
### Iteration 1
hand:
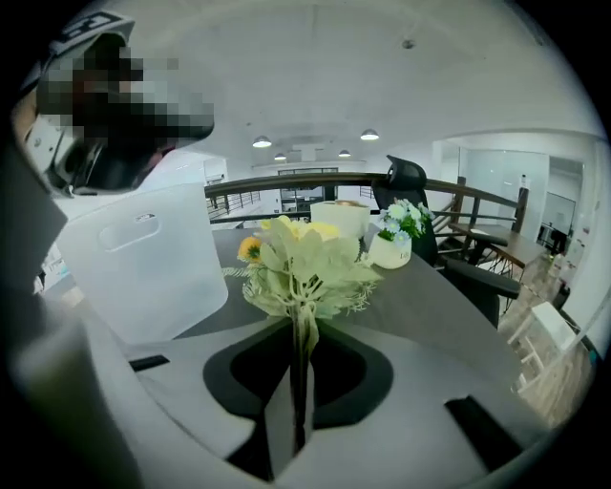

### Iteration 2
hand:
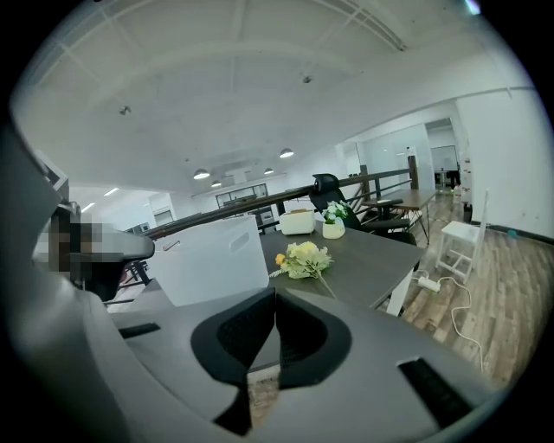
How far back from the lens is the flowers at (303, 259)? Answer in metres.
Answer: 0.40 metres
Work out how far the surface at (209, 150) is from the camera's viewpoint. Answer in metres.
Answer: 3.87 metres
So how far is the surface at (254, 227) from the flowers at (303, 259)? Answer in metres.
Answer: 0.18 metres
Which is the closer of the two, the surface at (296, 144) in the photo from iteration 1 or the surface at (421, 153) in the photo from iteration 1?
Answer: the surface at (421, 153) in the photo from iteration 1
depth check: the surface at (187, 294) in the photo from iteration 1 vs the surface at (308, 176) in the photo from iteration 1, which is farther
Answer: the surface at (308, 176) in the photo from iteration 1
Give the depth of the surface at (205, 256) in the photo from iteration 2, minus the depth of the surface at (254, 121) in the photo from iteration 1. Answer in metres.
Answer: -3.02 metres
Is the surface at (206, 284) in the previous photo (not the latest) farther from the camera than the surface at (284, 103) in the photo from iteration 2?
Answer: no
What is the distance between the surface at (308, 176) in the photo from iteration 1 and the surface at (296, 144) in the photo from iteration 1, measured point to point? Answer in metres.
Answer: 5.41 metres
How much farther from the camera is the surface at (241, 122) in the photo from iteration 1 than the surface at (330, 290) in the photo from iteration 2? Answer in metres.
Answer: 2.75 metres
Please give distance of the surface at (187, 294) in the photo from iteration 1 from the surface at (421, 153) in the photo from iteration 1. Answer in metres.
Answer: 4.92 metres
